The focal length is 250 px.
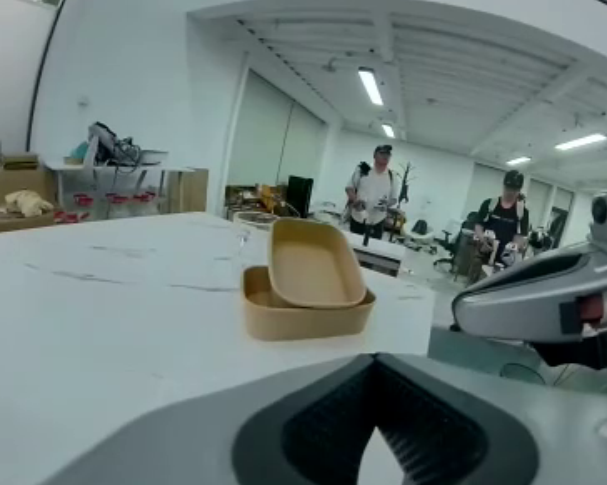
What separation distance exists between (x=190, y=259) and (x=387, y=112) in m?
4.838

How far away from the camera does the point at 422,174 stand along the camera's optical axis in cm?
453.4

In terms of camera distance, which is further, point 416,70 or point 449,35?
point 416,70

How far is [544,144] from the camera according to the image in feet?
9.922

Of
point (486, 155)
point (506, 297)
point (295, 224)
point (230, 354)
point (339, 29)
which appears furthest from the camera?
point (486, 155)

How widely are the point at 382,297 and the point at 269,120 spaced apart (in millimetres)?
4518

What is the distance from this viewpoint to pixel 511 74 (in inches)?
76.22

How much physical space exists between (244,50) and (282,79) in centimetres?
97.7

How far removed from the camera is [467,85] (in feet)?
8.703

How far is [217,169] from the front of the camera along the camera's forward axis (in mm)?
3548

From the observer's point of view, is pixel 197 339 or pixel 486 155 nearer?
pixel 197 339

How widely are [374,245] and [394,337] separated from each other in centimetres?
162.5

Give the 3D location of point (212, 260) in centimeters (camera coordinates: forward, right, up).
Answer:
(45.6, -16.3, -3.3)

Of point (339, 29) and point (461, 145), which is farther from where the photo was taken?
point (461, 145)

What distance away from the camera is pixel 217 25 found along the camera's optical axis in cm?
256.5

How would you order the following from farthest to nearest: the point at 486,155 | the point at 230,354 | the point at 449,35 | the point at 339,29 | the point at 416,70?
1. the point at 486,155
2. the point at 416,70
3. the point at 339,29
4. the point at 449,35
5. the point at 230,354

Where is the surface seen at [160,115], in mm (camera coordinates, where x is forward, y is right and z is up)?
(2518, -1604, 1342)

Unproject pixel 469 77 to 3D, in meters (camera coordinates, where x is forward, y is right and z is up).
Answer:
(2.437, 2.052, 2.200)

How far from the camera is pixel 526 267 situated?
0.458 ft

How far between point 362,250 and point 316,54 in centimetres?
318.1

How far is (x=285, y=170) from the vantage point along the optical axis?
5013mm

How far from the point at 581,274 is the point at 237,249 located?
399mm

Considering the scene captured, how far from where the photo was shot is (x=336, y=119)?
4917 millimetres
